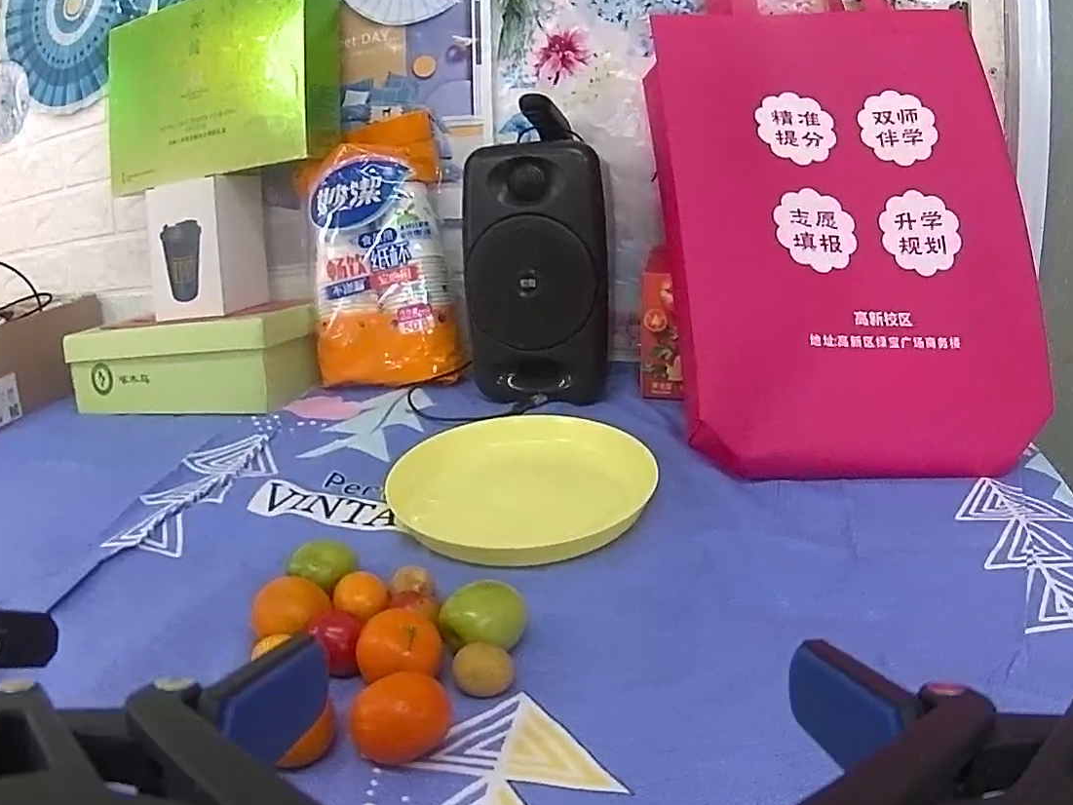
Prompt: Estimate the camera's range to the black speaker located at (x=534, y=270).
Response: 60.3 centimeters

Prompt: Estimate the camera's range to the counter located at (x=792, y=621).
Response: 36.3 centimeters

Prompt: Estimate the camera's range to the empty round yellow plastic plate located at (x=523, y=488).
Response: 50.7 centimeters

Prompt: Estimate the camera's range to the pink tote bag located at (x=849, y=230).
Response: 51.6 centimeters

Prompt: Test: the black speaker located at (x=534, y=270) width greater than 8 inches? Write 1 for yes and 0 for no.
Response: 0

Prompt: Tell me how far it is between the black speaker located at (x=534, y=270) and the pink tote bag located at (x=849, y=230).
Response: 26.4 centimeters

